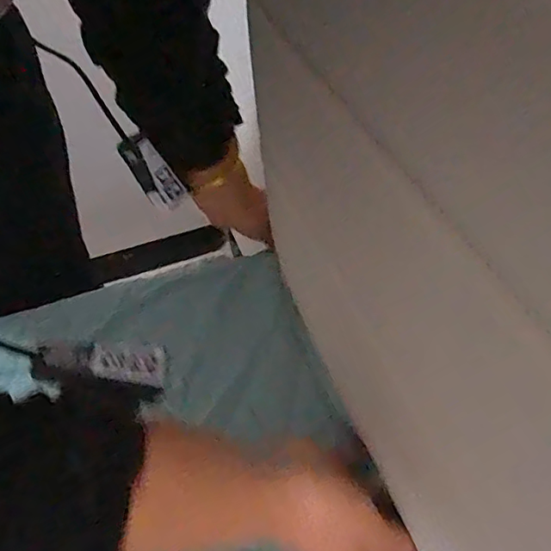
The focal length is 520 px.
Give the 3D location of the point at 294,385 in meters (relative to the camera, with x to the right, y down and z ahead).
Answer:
(0.015, 0.087, 0.416)

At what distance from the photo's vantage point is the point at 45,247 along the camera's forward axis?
0.54 meters

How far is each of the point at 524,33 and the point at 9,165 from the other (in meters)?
0.49

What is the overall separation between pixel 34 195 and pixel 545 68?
1.636ft

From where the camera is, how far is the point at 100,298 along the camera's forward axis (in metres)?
0.52

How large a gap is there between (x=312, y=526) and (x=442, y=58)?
0.24m

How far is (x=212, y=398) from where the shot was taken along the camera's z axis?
400mm

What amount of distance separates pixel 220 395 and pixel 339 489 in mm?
137

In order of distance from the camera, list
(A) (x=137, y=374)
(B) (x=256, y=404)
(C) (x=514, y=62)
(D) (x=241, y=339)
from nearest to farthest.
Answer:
(C) (x=514, y=62), (A) (x=137, y=374), (B) (x=256, y=404), (D) (x=241, y=339)

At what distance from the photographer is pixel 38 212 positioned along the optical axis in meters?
0.53

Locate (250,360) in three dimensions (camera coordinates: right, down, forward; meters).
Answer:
(-0.021, 0.070, 0.430)

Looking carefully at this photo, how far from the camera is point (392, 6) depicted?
7.27 inches

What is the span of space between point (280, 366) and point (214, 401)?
62 mm

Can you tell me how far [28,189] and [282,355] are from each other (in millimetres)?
307

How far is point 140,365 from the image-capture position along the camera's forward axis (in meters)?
0.29

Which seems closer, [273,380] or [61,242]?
[273,380]

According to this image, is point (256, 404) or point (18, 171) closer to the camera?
point (256, 404)

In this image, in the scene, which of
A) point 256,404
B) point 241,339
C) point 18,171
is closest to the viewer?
point 256,404

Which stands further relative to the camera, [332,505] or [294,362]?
[294,362]

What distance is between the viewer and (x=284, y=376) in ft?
1.38

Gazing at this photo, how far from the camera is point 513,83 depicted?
15.9cm

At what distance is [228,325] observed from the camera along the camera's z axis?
45.1cm

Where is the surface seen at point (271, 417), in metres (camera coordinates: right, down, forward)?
(-0.003, 0.107, 0.394)
